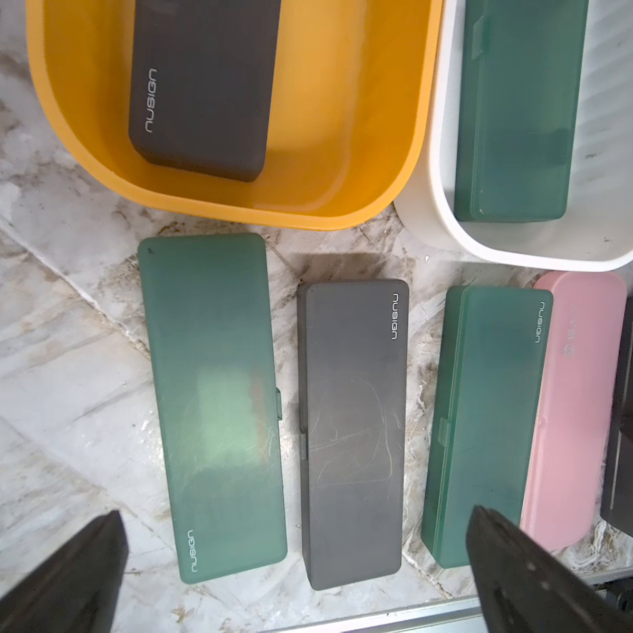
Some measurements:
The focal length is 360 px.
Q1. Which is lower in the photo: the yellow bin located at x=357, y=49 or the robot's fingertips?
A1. the robot's fingertips

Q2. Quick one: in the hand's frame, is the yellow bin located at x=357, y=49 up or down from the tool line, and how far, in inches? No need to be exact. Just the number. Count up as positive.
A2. 5

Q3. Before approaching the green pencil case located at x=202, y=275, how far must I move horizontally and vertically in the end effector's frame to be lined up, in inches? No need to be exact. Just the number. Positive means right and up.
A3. (-2, 1)

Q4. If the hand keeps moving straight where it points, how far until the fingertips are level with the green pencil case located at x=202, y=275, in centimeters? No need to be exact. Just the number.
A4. 12

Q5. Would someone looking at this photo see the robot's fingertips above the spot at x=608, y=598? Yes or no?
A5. yes

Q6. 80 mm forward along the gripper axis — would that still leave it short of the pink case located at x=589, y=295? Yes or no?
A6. yes

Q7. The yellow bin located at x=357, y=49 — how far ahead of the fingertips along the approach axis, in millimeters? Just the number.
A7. 197

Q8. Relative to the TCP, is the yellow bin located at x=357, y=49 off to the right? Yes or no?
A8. yes

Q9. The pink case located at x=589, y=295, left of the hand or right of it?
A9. right

